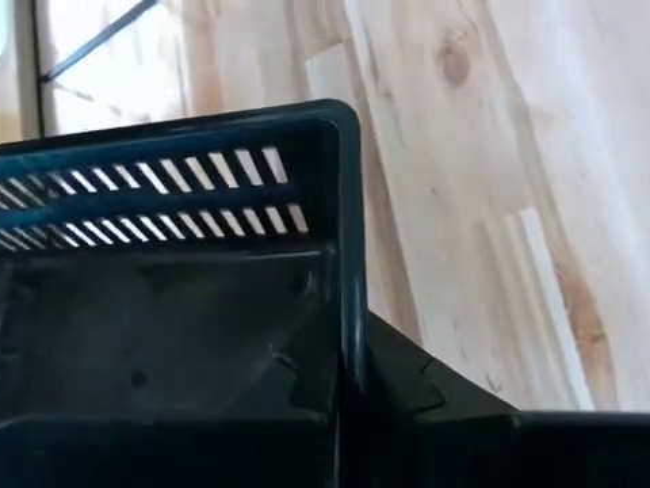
Operator: Give me the depth of pixel (497,279).
A) 50 mm B) 89 mm C) 159 mm D) 285 mm
Robot: D
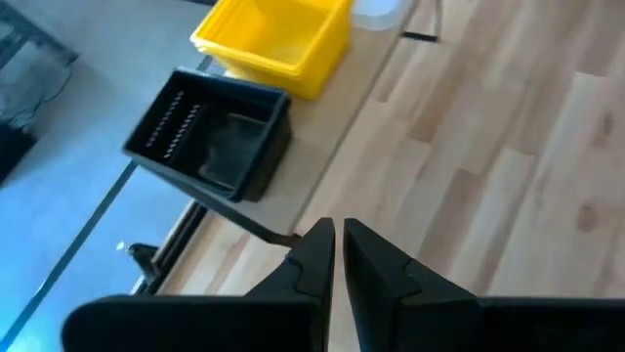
Operator: Give me the depth of pixel (25,54).
A) 1246 mm B) 2608 mm
Robot: B
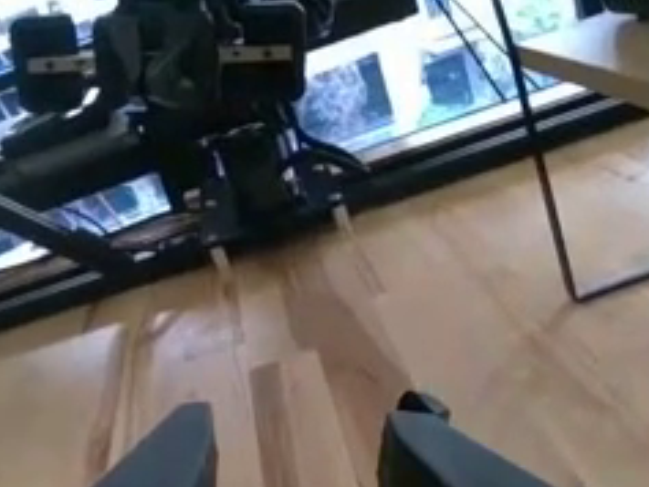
Operator: Give me the depth of pixel (15,269).
A) 1710 mm B) 852 mm
Robot: B
